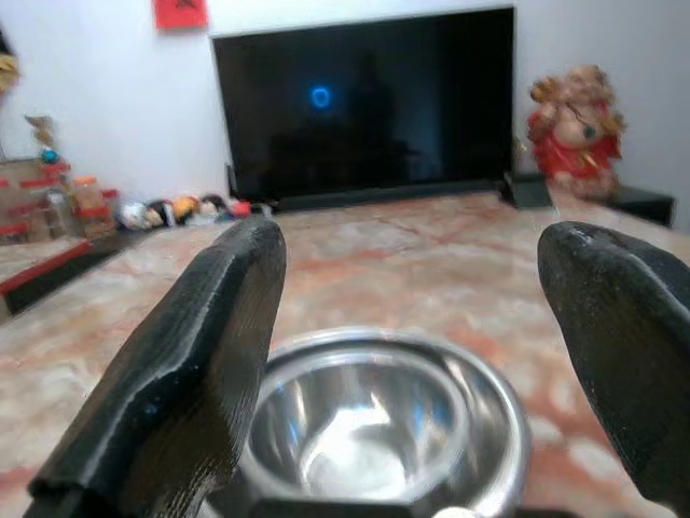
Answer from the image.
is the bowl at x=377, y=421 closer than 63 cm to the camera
Yes.
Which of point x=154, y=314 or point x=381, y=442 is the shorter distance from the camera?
Point x=154, y=314.
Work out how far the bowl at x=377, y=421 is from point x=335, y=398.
About 3.0 cm.
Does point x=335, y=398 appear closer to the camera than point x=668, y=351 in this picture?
No.
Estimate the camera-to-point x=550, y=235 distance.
About 10.0 cm.
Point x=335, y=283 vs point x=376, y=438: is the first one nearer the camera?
No.
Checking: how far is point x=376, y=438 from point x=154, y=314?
About 21.7 cm.
